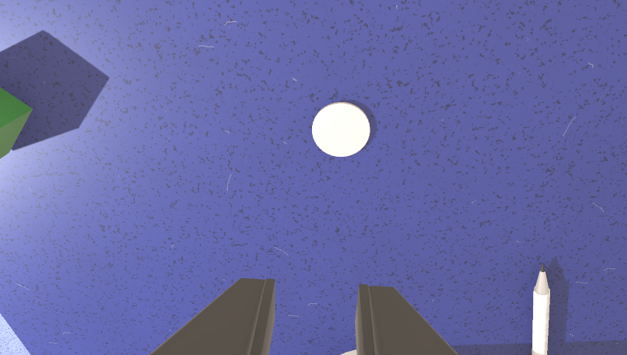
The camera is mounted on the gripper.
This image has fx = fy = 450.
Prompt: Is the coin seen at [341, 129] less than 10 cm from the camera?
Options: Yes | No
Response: No

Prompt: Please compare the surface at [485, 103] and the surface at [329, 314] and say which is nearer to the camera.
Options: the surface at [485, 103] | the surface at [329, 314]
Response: the surface at [485, 103]

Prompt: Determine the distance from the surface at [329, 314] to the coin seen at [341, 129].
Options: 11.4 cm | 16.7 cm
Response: 11.4 cm

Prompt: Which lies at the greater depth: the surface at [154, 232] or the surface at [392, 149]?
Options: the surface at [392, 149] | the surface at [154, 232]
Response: the surface at [154, 232]

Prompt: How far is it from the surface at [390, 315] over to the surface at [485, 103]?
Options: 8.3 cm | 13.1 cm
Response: 13.1 cm

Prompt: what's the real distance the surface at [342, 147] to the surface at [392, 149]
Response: 2.3 cm

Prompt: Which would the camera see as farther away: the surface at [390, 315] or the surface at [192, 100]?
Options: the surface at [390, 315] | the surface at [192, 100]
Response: the surface at [192, 100]

